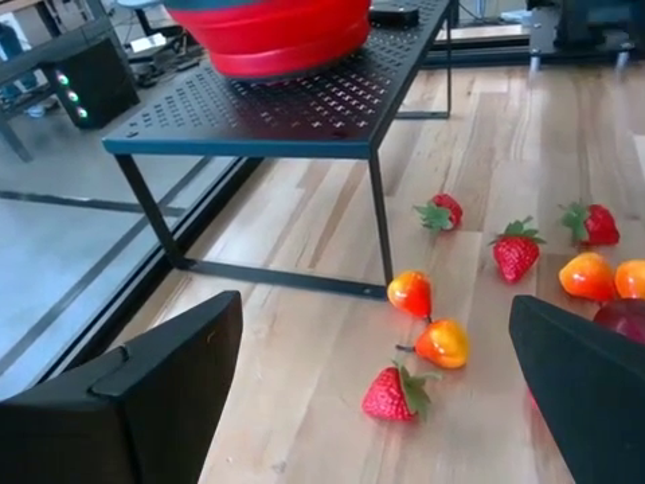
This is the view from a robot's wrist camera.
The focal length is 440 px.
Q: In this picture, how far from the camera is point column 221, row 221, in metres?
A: approx. 0.467 m
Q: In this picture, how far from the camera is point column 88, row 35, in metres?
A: approx. 3.145 m
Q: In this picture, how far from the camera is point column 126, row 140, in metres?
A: approx. 0.333 m
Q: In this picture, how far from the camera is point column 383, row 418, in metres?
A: approx. 0.266 m
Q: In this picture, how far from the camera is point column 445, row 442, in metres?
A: approx. 0.248 m
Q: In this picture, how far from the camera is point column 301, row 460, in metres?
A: approx. 0.258 m
